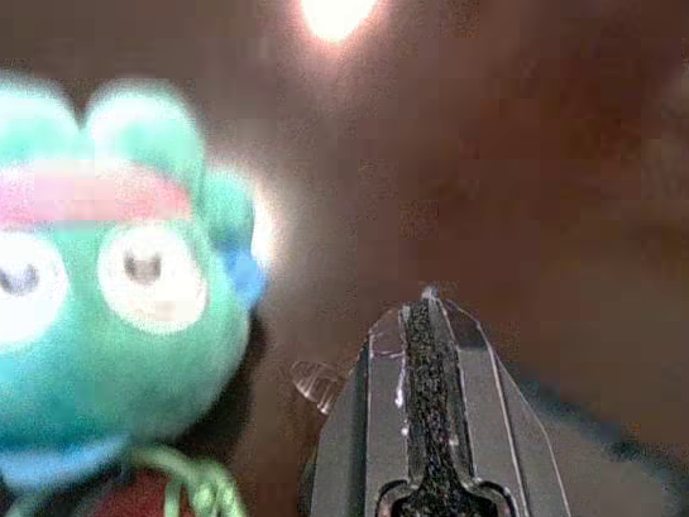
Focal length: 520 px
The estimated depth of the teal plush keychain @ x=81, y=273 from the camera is ten centimetres.
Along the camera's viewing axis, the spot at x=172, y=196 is thirteen centimetres out.
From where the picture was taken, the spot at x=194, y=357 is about eleven centimetres away.
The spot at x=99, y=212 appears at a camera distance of eleven centimetres.
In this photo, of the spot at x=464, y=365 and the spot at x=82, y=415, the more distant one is the spot at x=82, y=415.
